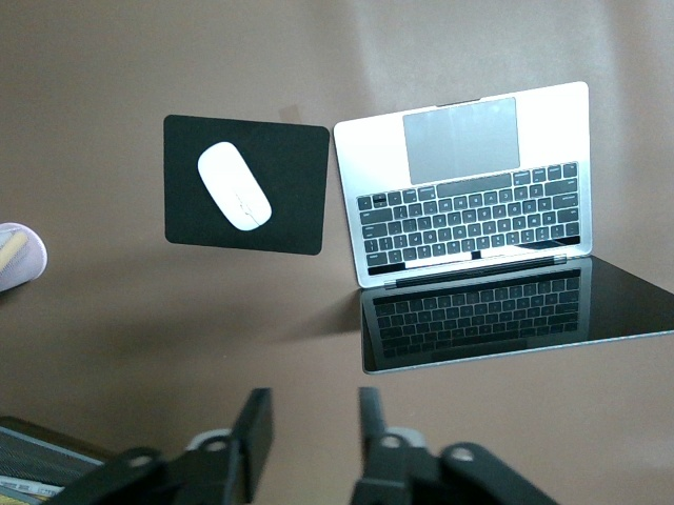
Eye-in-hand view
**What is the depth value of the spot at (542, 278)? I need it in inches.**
Roughly 19 inches from the viewpoint.

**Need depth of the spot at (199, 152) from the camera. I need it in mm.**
I'd estimate 508 millimeters.

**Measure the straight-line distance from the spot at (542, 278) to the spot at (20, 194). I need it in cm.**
approx 67 centimeters

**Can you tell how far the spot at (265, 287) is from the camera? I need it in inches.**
22 inches or so.

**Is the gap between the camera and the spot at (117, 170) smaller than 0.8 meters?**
Yes

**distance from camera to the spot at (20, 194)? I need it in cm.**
53 centimeters, roughly.

